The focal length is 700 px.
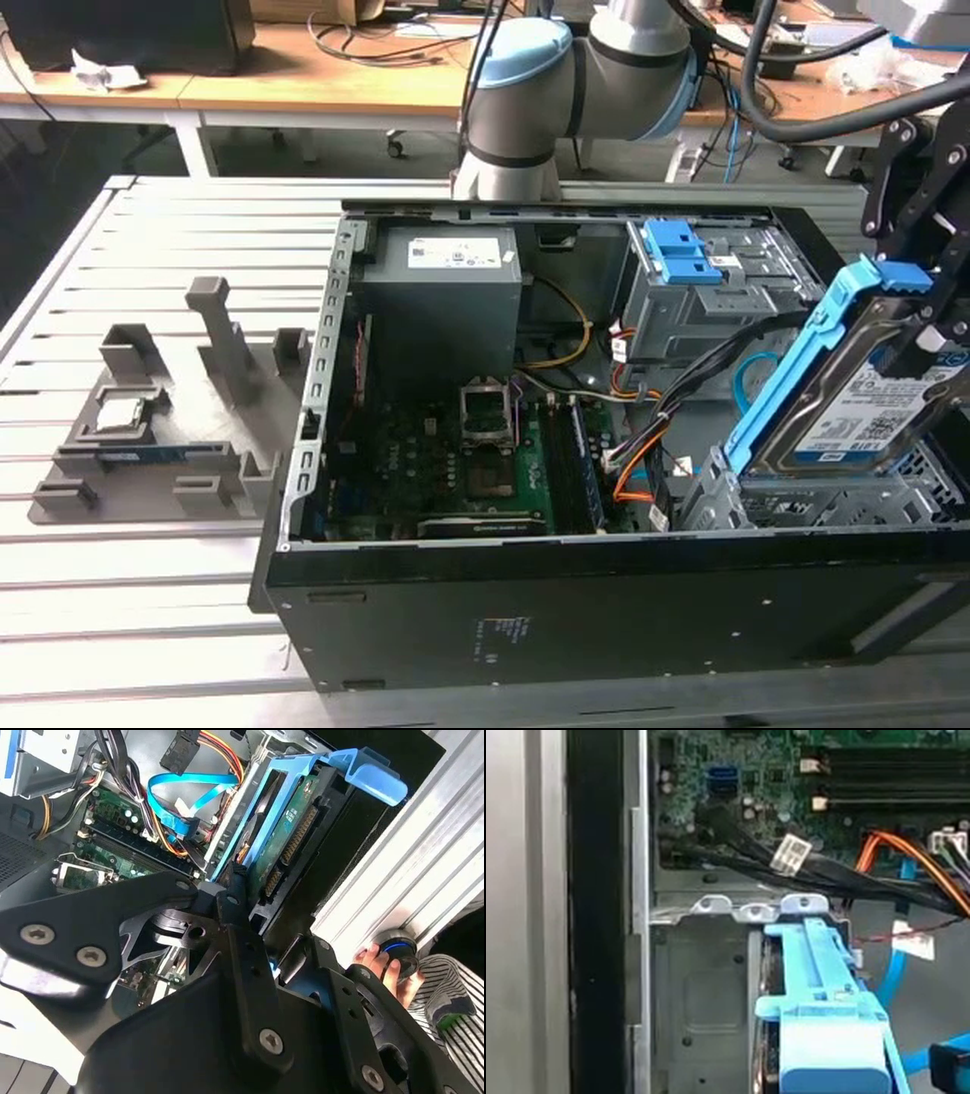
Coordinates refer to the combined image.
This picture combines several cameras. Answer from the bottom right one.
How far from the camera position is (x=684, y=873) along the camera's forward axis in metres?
0.40

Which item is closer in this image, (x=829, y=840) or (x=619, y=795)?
(x=619, y=795)

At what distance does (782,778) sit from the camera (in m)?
0.39

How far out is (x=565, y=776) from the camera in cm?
24.1

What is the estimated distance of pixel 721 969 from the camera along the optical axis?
16.32 inches

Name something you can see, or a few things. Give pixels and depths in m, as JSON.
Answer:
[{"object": "disk", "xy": [832, 1066], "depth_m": 0.106}]

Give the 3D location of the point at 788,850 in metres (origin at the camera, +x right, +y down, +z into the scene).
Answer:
(0.028, -0.028, 0.323)

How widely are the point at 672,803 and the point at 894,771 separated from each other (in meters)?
0.12

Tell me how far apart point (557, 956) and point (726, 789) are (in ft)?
0.47

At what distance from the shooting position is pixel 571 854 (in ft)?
0.79

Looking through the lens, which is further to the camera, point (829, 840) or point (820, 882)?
point (829, 840)

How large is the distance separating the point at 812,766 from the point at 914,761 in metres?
0.06

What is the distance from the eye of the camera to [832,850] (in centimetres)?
39.0

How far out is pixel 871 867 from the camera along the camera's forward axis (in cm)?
35.4

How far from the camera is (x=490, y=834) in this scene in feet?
1.39

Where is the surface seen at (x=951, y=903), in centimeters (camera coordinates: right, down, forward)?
(11.1, -0.4, 34.1)

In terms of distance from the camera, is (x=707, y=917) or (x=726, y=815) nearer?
(x=707, y=917)

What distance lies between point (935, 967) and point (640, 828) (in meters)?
0.23
